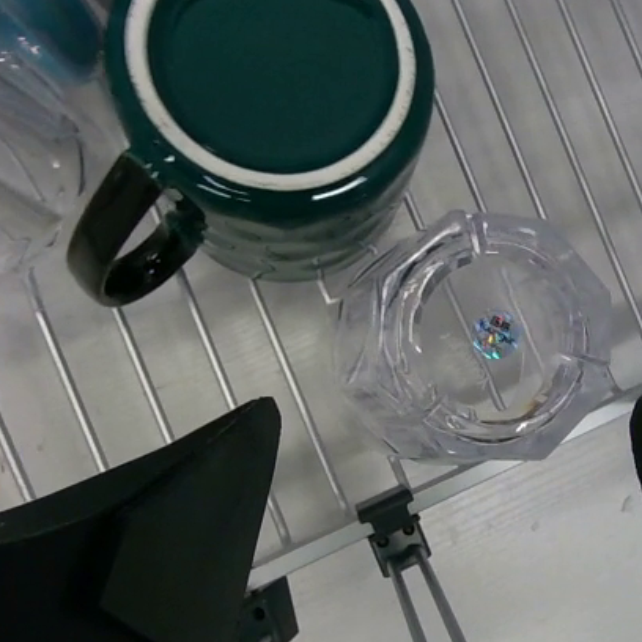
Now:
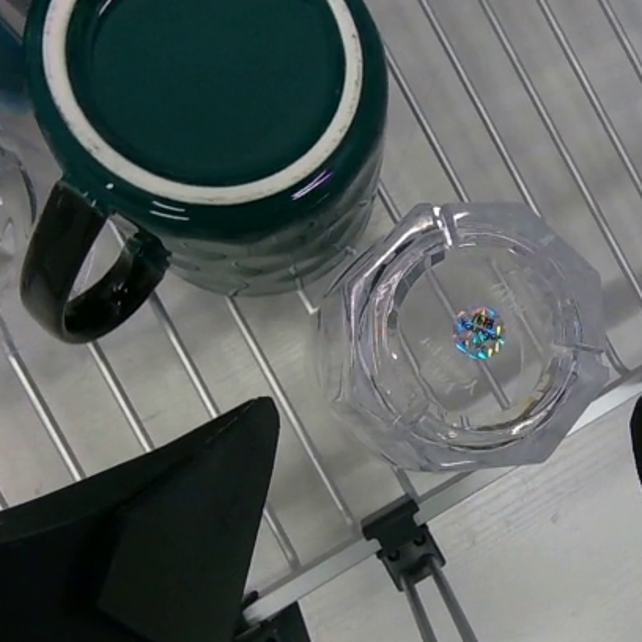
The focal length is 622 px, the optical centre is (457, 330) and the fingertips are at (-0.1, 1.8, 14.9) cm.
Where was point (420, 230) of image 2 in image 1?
[452, 234]
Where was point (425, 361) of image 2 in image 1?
[442, 356]
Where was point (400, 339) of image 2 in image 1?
[421, 333]
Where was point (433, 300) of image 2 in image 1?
[446, 303]
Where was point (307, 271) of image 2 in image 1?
[330, 263]
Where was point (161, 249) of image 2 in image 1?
[200, 225]
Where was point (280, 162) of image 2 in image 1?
[330, 158]
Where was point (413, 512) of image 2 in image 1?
[407, 501]
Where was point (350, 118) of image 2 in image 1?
[399, 125]
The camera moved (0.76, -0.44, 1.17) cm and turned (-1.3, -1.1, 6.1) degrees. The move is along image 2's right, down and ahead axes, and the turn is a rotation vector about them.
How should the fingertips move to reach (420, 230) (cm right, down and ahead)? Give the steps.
Same point in image 1: (452, 234)
Lens distortion: small
Without the rotation = (452, 234) rotated by (1.3, 1.1, -6.1) degrees = (453, 220)
Parallax in x = 453 − 420 = 33 px
Pixels from centre = 453 − 457 = -4 px
Depth = (focal length × move right − pixels from centre × move ahead) ÷ parallax = (622 × 0.76 − (-4) × 1.17) ÷ 33 = (472.72 − (-4.68)) ÷ 33 = 477.4 ÷ 33 = 14.5 cm
Right of the camera = (x − centre x) × depth ÷ focal length = (420 − 457) × 14.5 ÷ 622 = -0.9 cm
Down from the camera = (y − centre y) × depth ÷ focal length = (230 − 330) × 14.5 ÷ 622 = -2.3 cm
From the fingertips = (right, down, depth) − fingertips = (-0.9, -2.3, 14.5) − (-0.1, 1.8, 14.9) = (-0.8, -4.1, -0.4) cm
Between the fingers? no
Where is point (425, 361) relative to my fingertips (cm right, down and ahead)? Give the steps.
Same point in image 1: (442, 356)
Lens distortion: small
Without the rotation = (442, 356) rotated by (1.3, 1.1, -6.1) degrees = (456, 343)
Parallax in x = 456 − 425 = 31 px
Pixels from centre = 456 − 457 = -1 px
Depth = (focal length × move right − pixels from centre × move ahead) ÷ parallax = (622 × 0.76 − (-1) × 1.17) ÷ 31 = (472.72 − (-1.17)) ÷ 31 = 473.89 ÷ 31 = 15.3 cm
Right of the camera = (x − centre x) × depth ÷ focal length = (425 − 457) × 15.3 ÷ 622 = -0.8 cm
Down from the camera = (y − centre y) × depth ÷ focal length = (361 − 330) × 15.3 ÷ 622 = 0.8 cm
From the fingertips = (right, down, depth) − fingertips = (-0.8, 0.8, 15.3) − (-0.1, 1.8, 14.9) = (-0.7, -1.0, 0.4) cm
Between the fingers? maybe
